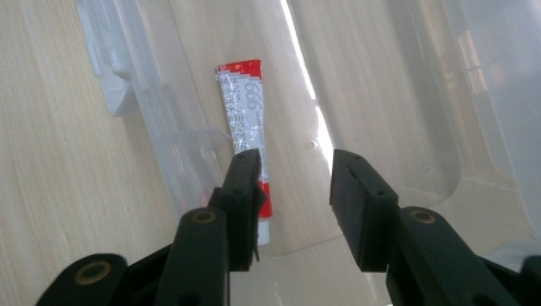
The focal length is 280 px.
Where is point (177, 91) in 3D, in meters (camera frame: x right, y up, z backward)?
(-0.068, 0.046, -0.204)

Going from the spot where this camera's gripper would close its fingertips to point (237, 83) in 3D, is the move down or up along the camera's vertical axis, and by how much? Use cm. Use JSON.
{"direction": "up", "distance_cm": 5.5}

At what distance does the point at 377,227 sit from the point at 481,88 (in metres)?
0.207

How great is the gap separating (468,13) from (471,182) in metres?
0.131

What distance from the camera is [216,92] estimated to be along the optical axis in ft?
0.674

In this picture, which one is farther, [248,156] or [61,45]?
[61,45]

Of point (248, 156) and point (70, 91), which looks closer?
point (248, 156)

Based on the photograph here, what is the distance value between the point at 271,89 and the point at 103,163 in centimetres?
13.4

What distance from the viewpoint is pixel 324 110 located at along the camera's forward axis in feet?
0.683

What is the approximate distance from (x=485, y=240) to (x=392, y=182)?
0.087 m

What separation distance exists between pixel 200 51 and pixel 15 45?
0.134 m

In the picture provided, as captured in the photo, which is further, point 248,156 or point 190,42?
point 190,42

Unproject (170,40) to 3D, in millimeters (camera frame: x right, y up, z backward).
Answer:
(-74, 83, -204)

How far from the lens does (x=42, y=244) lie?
20.0 cm

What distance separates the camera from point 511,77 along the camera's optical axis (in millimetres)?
214

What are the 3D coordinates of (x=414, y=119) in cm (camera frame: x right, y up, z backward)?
(11.0, 2.6, -21.1)

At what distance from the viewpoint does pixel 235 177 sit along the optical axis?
8.5 cm

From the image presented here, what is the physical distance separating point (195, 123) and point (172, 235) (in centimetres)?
8.4

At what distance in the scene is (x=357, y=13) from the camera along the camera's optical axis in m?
0.209

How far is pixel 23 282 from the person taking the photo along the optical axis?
0.199 metres

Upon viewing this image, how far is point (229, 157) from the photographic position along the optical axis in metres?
0.205

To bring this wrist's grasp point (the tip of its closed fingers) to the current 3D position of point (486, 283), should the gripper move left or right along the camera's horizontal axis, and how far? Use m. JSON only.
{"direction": "right", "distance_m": 0.030}

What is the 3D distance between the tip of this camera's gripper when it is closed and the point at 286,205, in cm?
10.0

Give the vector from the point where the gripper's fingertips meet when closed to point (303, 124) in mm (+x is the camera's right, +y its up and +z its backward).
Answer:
(16, 28, -95)

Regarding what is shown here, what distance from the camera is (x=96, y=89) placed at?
0.203m
